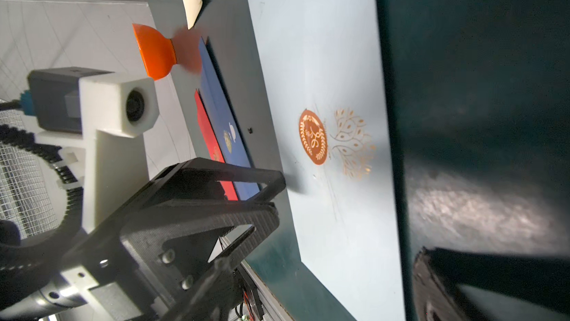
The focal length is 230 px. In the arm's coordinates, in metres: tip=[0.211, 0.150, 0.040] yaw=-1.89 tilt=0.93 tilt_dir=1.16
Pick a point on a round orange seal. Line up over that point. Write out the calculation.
Round orange seal: at (311, 127)
Going straight down, the gripper lands at: (374, 236)
Offset right in the image ≈ -0.050 m
Offset up in the image ≈ 0.039 m
Image right, in the arm's axes = (cos(yaw), sin(yaw)) = (cos(-1.89), sin(-1.89)) = (-0.314, -0.949)
Image up, in the arm's axes = (-sin(yaw), cos(yaw)) = (0.949, -0.314)
Move = offset right · image right + offset up · image up = -0.050 · (-0.314, -0.949) + 0.039 · (0.949, -0.314) = (0.053, 0.035) m
Goal = tip + move = (0.211, 0.150) + (0.053, 0.035) = (0.264, 0.185) m
Distance to move = √(0.053² + 0.035²) = 0.064 m
Lined up already (within 0.02 m)? 0.064 ≥ 0.02, so no
